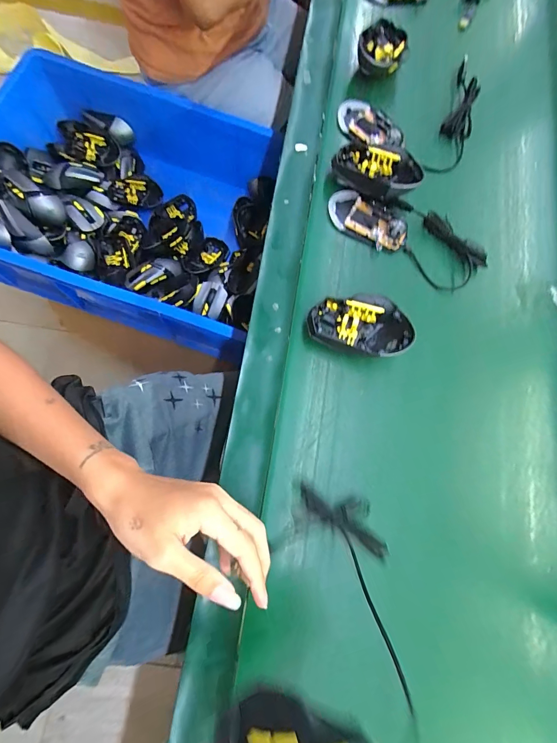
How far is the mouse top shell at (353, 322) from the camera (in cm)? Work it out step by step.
Edges: (306, 320), (415, 333)
True size ≈ 13.3 cm
Size in the image = √((415 − 306)² + (333 − 320)²) = 110 px
Focal length ≈ 340 px
Depth = focal length × true size / size in the image = 340 × 13.3 / 110 = 41.1 cm
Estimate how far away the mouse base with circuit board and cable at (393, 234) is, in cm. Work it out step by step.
Edges: (335, 191), (474, 274)
True size ≈ 21.7 cm
Size in the image = √((474 − 335)² + (274 − 191)²) = 162 px
Depth = focal length × true size / size in the image = 340 × 21.7 / 162 = 45.5 cm
